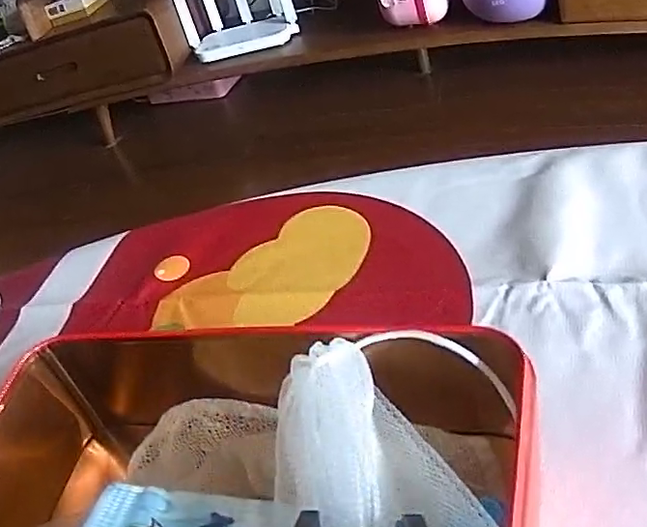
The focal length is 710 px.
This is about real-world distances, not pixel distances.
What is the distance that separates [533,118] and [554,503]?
1211 mm

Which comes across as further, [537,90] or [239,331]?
[537,90]

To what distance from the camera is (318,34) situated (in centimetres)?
154.3

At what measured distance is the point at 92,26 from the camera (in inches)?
59.44

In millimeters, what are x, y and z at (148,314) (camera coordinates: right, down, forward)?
(-87, 24, 350)

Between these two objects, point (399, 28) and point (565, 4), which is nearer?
point (565, 4)

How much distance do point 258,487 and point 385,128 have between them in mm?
1280

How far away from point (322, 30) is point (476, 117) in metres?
0.419

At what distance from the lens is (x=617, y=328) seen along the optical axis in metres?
0.263

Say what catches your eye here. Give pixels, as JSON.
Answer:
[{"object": "white mesh net pouch", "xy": [343, 436]}]

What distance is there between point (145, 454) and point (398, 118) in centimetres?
129.4

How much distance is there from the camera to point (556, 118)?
1.310 metres

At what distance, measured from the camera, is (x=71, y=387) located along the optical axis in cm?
26.4

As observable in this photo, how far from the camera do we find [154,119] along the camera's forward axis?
5.863 ft

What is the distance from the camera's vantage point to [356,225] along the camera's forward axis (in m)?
0.362

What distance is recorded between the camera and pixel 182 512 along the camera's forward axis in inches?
6.36

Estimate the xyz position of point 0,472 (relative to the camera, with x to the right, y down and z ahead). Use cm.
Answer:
(-11.4, 7.0, 22.7)

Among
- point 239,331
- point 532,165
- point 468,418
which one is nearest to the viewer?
point 468,418
